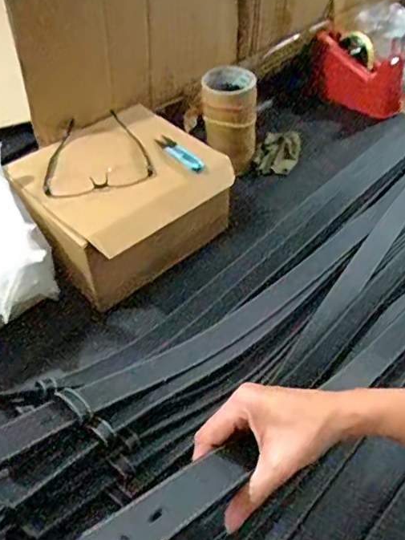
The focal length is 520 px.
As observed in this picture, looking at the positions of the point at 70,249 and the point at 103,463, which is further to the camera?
the point at 70,249

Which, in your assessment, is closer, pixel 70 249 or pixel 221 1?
pixel 70 249

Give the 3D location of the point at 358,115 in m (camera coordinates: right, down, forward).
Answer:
(0.311, -0.307, 1.034)

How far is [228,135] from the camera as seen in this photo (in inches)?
31.61

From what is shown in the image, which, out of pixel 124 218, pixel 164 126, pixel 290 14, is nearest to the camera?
pixel 124 218

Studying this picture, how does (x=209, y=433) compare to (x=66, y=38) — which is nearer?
(x=209, y=433)

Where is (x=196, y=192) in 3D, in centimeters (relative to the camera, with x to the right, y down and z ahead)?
(-0.7, -9.9, 67.7)

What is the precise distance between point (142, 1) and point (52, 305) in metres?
0.410

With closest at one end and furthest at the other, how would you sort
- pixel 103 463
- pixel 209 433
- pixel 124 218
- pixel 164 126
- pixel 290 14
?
pixel 209 433
pixel 103 463
pixel 124 218
pixel 164 126
pixel 290 14

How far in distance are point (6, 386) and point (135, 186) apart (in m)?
0.282

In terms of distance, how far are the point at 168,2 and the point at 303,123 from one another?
0.409 m

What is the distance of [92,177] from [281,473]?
426mm

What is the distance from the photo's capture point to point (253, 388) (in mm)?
402

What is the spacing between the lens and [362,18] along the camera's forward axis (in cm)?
105.1

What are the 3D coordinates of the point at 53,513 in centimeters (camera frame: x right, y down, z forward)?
(-11.7, 19.1, 40.7)

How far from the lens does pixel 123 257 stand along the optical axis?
0.622m

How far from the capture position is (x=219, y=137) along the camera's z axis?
818 mm

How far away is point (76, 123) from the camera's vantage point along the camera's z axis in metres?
0.713

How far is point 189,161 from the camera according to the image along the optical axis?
2.191ft

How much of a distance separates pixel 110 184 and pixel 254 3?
0.445 meters

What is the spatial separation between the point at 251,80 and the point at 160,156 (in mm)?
219

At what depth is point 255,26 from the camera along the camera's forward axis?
89.9 centimetres

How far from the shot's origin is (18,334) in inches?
23.93
